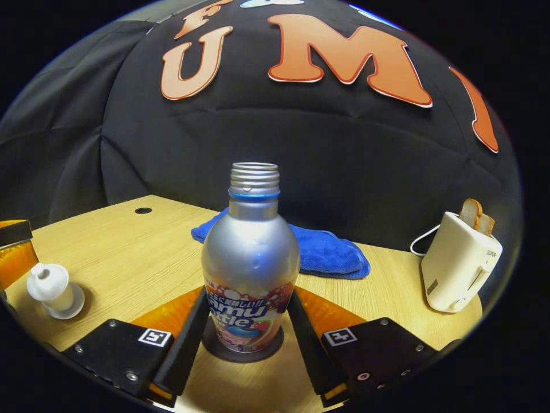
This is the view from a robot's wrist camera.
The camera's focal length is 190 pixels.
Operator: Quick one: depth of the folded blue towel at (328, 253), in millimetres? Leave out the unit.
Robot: 288
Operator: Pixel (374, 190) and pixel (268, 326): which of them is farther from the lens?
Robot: pixel (374, 190)
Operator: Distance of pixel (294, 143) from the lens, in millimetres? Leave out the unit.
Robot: 328
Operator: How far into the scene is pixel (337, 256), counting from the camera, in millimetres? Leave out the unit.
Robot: 281
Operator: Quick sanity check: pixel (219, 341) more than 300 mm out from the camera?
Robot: No
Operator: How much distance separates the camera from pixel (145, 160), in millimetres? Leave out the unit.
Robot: 446
